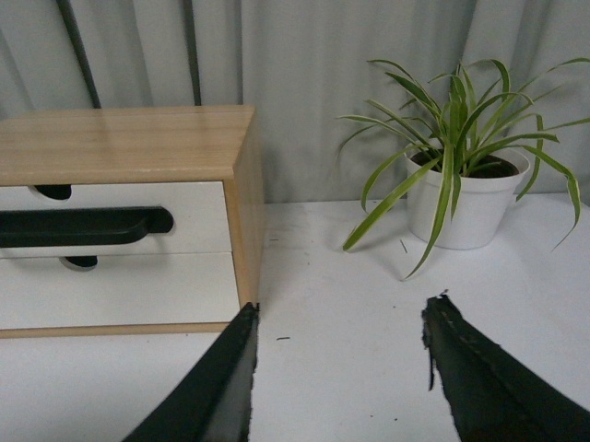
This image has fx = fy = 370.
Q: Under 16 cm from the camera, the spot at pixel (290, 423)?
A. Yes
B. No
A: B. No
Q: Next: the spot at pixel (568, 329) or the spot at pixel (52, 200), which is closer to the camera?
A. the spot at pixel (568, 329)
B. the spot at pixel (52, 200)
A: B. the spot at pixel (52, 200)
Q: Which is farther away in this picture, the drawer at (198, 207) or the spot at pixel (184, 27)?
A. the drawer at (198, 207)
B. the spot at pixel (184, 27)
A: B. the spot at pixel (184, 27)
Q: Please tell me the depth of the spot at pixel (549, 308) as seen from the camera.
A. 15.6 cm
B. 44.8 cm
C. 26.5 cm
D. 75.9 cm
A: B. 44.8 cm
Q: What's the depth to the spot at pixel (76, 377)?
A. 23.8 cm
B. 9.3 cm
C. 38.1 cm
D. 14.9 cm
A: C. 38.1 cm
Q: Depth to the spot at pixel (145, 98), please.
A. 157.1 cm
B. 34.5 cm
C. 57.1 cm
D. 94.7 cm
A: C. 57.1 cm
